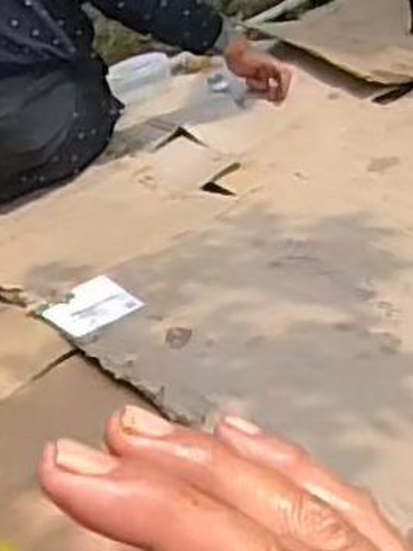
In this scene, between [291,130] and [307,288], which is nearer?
[307,288]

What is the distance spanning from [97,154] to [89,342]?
67.6 cm

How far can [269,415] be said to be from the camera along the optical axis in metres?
1.027

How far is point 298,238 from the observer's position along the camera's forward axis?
4.432 ft

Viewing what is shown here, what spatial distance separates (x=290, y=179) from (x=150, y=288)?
36.4 centimetres

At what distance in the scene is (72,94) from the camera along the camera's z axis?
1.643m

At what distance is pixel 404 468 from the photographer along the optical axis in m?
0.944

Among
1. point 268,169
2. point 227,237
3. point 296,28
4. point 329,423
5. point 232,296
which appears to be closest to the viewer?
point 329,423

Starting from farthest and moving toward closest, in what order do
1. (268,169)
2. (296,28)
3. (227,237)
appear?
(296,28)
(268,169)
(227,237)

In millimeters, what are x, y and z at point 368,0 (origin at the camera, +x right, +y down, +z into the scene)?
(402, -684, 2260)

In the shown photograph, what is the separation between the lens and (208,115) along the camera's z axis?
1.798 metres

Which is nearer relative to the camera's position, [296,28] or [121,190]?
[121,190]

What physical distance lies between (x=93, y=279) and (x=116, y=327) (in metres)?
0.128

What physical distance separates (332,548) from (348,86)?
5.430ft

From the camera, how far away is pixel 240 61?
5.770 ft

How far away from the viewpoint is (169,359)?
1112 millimetres

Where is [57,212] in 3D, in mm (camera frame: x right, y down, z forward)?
(-247, -107, 1583)

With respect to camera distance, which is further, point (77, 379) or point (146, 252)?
point (146, 252)

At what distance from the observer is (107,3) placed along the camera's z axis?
1541 mm

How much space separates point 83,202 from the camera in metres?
1.602

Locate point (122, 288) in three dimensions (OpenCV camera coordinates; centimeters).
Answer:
(-11.1, 1.7, 127.3)

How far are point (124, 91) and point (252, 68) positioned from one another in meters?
0.409

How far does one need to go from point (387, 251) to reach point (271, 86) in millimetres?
611
